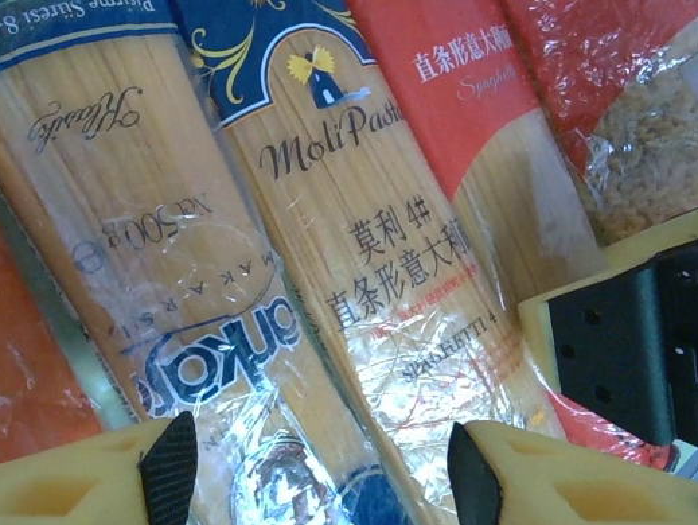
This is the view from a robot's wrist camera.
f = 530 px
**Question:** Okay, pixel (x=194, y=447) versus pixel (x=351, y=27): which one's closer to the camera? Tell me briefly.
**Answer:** Pixel (x=194, y=447) sits closer.

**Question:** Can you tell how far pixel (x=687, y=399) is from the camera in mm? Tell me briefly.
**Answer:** Around 169 millimeters.

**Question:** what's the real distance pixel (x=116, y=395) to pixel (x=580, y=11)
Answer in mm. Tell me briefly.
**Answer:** They're about 259 millimeters apart.

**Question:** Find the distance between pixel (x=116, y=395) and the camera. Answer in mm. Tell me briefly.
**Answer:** 169 millimeters, roughly.

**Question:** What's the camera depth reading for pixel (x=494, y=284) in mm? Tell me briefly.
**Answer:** Roughly 219 millimeters from the viewpoint.

